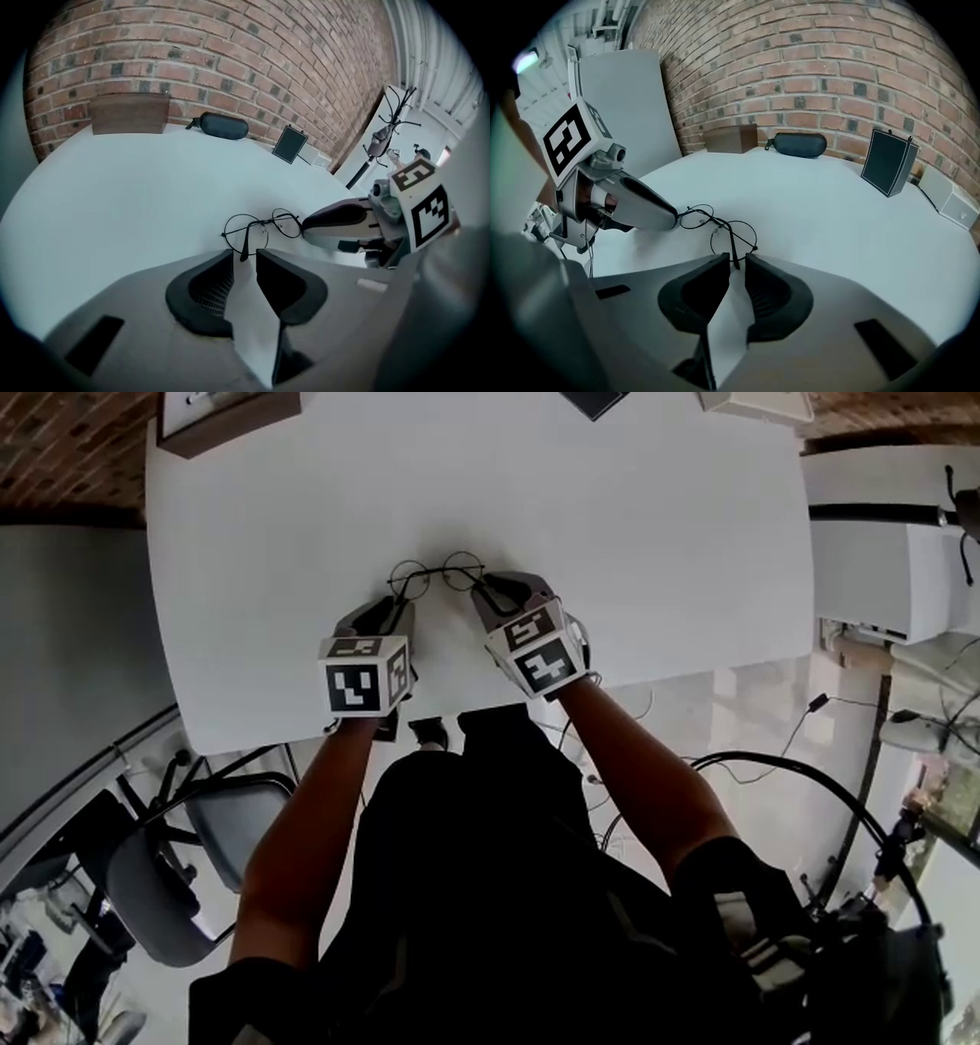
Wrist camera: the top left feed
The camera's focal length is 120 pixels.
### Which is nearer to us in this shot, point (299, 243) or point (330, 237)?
point (330, 237)

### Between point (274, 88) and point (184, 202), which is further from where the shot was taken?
point (274, 88)

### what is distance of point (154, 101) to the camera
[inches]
7.0

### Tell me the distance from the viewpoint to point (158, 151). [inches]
7.5

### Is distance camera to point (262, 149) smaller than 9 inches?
no

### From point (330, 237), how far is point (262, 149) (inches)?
15.1

